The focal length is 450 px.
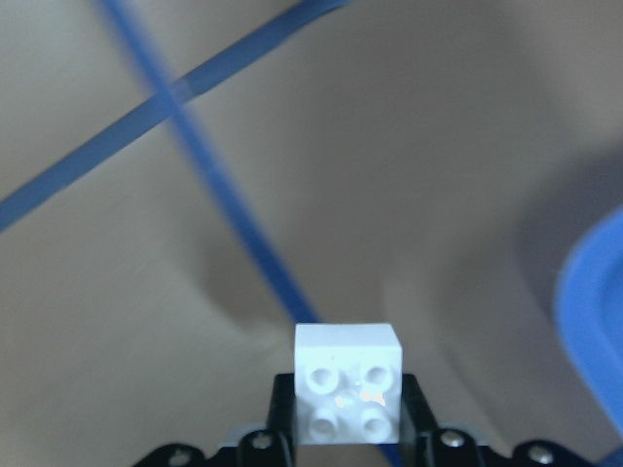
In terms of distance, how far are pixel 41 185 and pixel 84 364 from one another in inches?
3.15

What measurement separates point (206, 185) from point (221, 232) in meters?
0.021

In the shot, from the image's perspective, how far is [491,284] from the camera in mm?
197

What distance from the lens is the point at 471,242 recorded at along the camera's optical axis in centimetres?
19.5

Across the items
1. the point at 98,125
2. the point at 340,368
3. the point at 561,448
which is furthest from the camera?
the point at 98,125

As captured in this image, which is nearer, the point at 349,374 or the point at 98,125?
the point at 349,374

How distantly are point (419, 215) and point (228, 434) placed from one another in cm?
13.0

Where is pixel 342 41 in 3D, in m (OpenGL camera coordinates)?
(0.012, 0.080, -0.186)

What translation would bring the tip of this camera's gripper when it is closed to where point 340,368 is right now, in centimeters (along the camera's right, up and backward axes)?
(-0.4, 1.6, 1.9)

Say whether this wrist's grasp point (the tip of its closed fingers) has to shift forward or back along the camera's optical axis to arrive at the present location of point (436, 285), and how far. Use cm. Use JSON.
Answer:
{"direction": "forward", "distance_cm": 3.7}

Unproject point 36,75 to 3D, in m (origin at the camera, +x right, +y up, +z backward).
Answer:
(-0.115, 0.066, -0.186)

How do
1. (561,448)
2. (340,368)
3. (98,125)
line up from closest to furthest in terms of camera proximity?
(561,448) < (340,368) < (98,125)

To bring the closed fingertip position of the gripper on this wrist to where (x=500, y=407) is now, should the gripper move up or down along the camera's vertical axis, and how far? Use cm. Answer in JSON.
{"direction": "down", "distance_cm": 2.0}

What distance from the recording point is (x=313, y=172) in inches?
7.56

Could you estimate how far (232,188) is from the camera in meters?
0.193

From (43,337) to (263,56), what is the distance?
15.4cm

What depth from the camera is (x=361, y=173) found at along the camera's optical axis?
192 mm

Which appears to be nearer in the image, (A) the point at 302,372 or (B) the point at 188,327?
(A) the point at 302,372

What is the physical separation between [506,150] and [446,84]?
0.125ft

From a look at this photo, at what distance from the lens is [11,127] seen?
18.7 centimetres

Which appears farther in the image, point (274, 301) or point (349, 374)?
point (274, 301)

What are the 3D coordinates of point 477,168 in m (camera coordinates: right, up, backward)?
(0.070, 0.028, -0.193)

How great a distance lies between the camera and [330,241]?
195 mm

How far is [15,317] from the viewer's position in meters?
0.197

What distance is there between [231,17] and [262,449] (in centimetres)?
16.0

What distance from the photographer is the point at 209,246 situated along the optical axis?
0.195m

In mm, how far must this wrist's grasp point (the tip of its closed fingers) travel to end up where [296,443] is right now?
27
